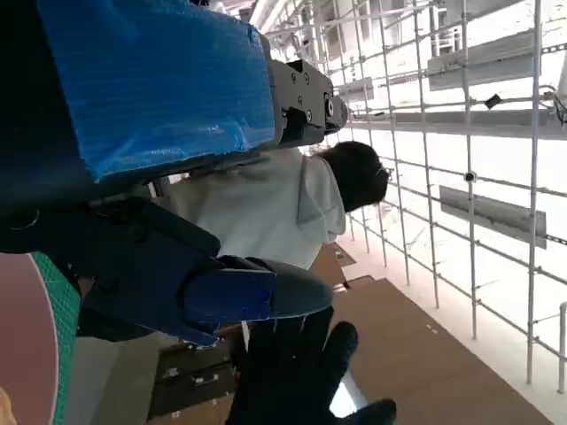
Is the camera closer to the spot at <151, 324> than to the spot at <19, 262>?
yes
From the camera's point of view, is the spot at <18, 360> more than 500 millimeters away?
no
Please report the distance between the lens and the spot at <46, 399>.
251 millimeters
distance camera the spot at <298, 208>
808 millimeters
